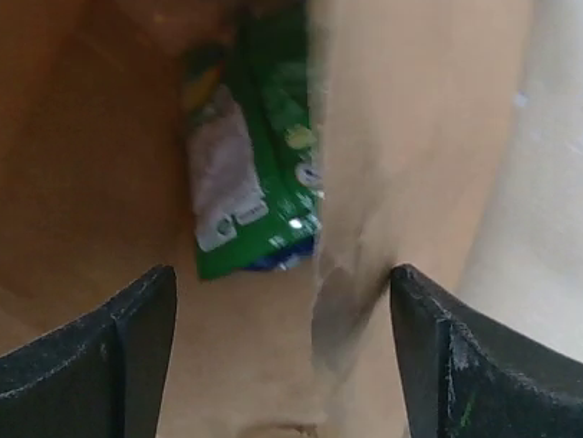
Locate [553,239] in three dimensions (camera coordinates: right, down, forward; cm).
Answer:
(12.7, 1.0, 27.4)

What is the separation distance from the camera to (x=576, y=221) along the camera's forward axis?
269 millimetres

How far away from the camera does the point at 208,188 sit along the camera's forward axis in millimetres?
320

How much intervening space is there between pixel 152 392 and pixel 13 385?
51mm

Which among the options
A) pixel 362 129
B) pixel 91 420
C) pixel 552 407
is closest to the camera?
pixel 552 407

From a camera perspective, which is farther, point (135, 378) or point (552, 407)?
point (135, 378)

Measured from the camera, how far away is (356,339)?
0.151m

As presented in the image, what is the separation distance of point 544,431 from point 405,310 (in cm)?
6.8

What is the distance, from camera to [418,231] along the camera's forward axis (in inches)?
6.87

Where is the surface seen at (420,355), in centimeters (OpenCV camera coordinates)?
(2.6, 2.8, 11.5)

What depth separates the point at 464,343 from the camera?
0.300 ft

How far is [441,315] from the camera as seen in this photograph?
0.105m

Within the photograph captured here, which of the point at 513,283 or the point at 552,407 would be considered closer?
the point at 552,407

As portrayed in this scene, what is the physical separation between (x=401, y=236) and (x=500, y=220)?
0.497 feet

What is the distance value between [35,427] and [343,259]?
0.261 feet

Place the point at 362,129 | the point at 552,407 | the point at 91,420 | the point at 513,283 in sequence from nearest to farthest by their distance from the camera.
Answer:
the point at 552,407 < the point at 91,420 < the point at 362,129 < the point at 513,283

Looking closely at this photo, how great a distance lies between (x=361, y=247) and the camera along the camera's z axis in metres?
0.137

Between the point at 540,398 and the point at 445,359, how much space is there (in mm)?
33

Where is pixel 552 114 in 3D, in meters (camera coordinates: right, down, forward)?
(0.132, -0.053, 0.285)

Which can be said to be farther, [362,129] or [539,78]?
[539,78]

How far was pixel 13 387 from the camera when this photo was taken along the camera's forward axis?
0.071 meters

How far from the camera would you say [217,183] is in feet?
1.043

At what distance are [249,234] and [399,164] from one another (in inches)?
6.40
